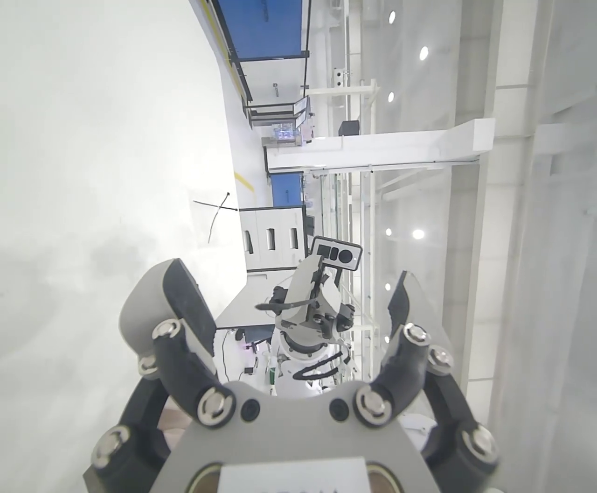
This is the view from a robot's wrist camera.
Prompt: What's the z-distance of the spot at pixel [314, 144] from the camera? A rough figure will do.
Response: 369 centimeters.

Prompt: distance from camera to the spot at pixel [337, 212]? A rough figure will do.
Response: 529 centimeters.

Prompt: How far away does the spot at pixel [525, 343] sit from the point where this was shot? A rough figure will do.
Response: 260 centimeters.

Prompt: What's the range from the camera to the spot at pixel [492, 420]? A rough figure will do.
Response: 313 centimeters.

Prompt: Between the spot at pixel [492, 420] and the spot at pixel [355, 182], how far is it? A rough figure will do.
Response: 505 centimeters.

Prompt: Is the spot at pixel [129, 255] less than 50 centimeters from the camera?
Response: Yes.

